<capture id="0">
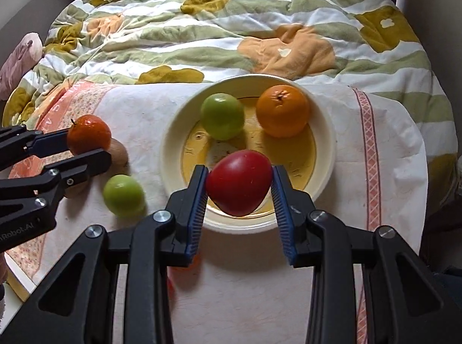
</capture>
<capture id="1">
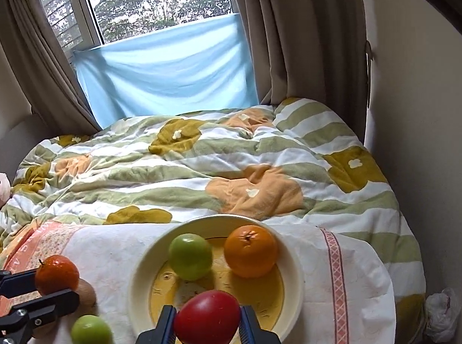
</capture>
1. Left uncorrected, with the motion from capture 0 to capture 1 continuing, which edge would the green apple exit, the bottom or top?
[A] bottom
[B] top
[A]
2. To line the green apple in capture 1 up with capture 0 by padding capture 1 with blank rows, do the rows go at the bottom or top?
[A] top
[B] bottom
[B]
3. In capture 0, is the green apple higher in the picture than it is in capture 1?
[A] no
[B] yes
[B]
